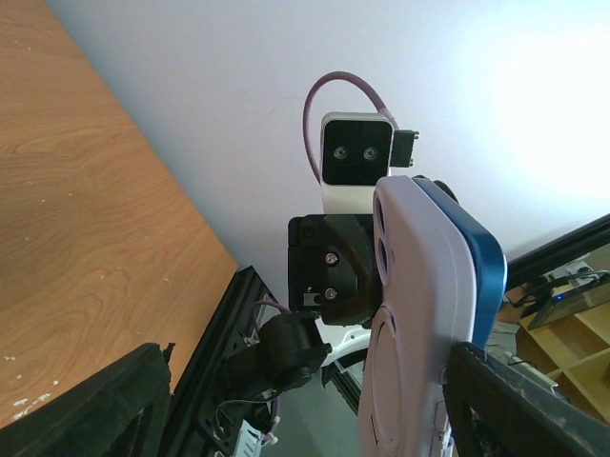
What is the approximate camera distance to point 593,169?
2.248 ft

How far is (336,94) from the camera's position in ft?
2.24

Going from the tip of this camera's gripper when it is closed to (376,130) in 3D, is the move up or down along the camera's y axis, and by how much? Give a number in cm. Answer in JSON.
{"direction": "up", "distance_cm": 9.3}

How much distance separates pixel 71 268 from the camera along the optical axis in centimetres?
39.1

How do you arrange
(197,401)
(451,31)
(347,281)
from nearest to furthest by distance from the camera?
(347,281)
(197,401)
(451,31)

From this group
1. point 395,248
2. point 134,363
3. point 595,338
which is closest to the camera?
point 134,363

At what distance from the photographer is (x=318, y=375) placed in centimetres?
82.8

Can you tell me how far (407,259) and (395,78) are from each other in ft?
2.07

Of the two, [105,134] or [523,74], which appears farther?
[523,74]

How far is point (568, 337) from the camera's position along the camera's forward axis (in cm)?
345.9

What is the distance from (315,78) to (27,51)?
0.44m

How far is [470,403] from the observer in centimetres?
8.1

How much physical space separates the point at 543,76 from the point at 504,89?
6.5cm

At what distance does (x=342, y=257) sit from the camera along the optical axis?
223 millimetres

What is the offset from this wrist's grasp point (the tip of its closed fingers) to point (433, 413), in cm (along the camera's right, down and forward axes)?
(3.4, 1.5, 0.6)

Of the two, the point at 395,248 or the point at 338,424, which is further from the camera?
the point at 338,424

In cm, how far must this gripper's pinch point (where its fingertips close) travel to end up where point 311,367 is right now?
38.5

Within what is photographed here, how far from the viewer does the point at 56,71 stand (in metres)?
0.55

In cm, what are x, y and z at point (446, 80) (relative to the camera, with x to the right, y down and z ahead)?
(25.6, -26.4, 65.6)

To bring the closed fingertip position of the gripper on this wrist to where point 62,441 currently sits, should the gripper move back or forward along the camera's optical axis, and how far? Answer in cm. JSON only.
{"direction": "back", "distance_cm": 3.9}

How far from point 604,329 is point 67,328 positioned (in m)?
4.24

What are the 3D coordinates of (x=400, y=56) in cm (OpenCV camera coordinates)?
(17.3, -30.4, 65.0)

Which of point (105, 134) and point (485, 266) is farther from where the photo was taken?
point (105, 134)

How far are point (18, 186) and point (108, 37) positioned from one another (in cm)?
42.4

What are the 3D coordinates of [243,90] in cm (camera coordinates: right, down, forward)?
(-10.9, -25.8, 69.2)

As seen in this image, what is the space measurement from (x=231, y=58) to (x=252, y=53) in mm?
40

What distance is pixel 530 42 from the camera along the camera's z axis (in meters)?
0.62
